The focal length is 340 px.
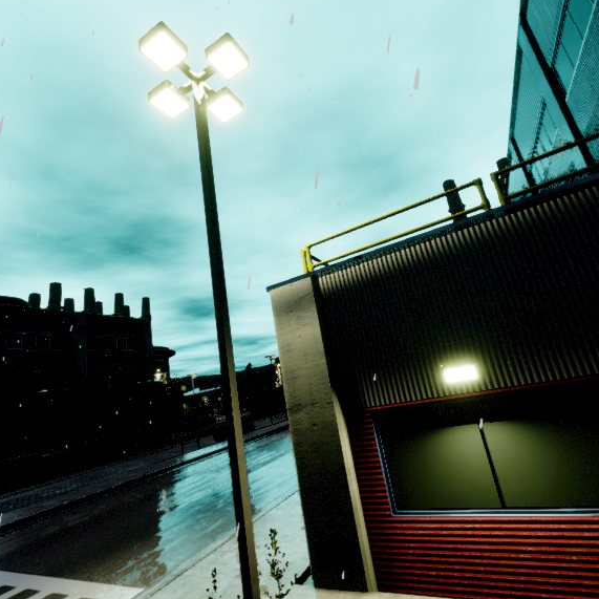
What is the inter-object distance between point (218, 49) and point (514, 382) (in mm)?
8106

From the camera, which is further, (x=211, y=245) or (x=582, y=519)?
(x=211, y=245)

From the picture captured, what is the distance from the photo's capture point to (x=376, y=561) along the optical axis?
5.13 meters

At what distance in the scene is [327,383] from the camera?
18.7 feet

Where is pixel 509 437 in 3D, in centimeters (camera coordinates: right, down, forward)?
(292, 191, 459)

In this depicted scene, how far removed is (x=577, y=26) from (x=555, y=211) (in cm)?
947

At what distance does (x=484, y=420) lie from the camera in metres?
4.77

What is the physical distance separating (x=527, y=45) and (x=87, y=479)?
3398cm

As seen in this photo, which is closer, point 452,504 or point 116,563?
point 452,504

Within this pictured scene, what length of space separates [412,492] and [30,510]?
59.3 feet

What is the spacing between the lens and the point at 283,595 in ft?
17.1

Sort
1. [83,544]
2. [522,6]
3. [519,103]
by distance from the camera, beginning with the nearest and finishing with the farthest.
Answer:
1. [83,544]
2. [522,6]
3. [519,103]

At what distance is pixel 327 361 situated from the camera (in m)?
5.77

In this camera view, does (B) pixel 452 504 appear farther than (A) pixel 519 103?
No

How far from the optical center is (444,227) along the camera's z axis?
16.5 ft

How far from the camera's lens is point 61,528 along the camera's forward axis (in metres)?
12.7

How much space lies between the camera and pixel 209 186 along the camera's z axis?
6683 mm

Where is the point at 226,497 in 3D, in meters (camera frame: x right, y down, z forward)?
(-2.58, 7.06, 12.37)

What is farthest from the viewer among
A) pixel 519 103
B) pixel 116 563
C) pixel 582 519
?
pixel 519 103

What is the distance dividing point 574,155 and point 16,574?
21.1 meters

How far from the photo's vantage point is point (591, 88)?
9377mm

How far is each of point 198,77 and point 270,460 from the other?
16.8 meters

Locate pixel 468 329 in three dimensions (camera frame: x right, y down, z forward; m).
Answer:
(2.53, 0.44, 4.91)
